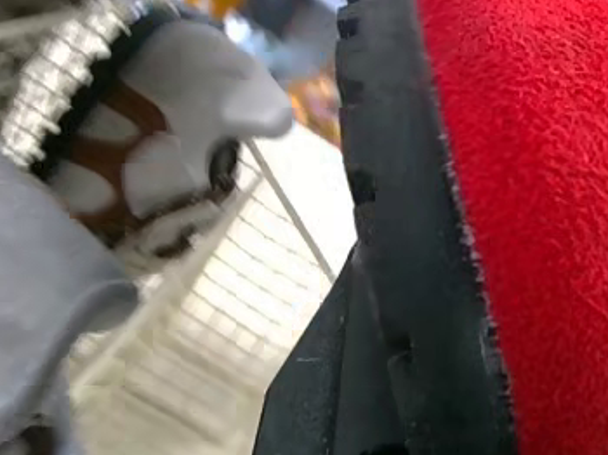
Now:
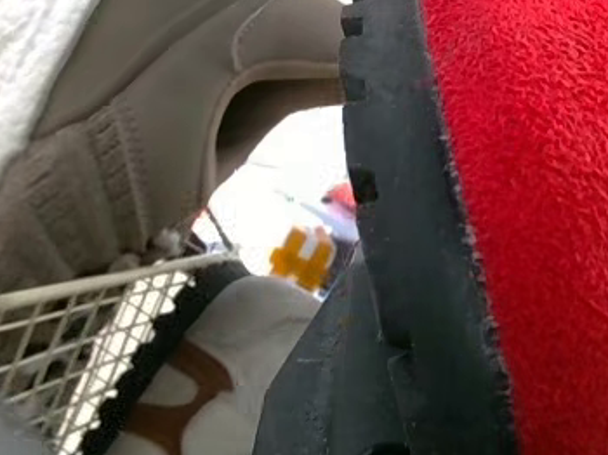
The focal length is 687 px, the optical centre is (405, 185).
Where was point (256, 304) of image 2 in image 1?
[188, 51]
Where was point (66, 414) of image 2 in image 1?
[6, 140]
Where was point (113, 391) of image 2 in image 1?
[54, 125]
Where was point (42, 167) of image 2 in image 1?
out of view
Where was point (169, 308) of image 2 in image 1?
[104, 51]
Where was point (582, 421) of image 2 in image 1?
on the gripper
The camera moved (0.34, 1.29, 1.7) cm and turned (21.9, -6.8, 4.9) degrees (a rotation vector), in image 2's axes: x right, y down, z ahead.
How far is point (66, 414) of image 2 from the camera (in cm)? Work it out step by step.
Same point in image 1: (6, 140)
Lens distortion: small
With the camera's turn undone = (6, 140) rotated by (-21.9, 6.8, -4.9) degrees = (99, 437)
Disparity in x = 99 - 66 = 33 px
Pixels from centre = 99 - 405 = -306 px
Depth = (focal length · move right - pixels from centre · move ahead) / disparity = (687 · 0.34 - (-306) · 1.7) / 33 = (233.58 - (-520.2)) / 33 = 753.78 / 33 = 22.8 cm
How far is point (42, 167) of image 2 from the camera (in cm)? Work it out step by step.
Same point in image 1: out of view, so can't triangulate
Depth ≈ 19.5 cm
